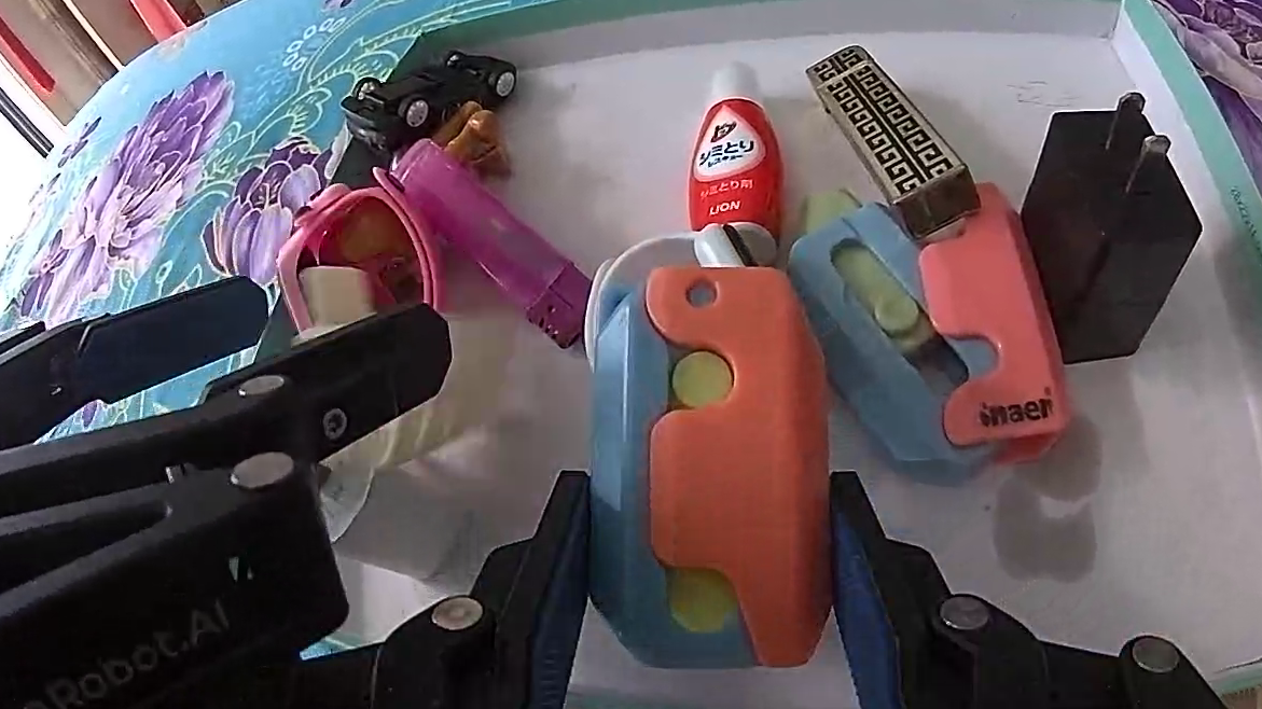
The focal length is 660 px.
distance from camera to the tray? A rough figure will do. The depth is 0.13 m.
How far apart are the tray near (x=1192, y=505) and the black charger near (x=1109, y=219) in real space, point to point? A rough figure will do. Roughly 0.08 m.
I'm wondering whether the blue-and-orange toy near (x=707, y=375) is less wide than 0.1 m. Yep
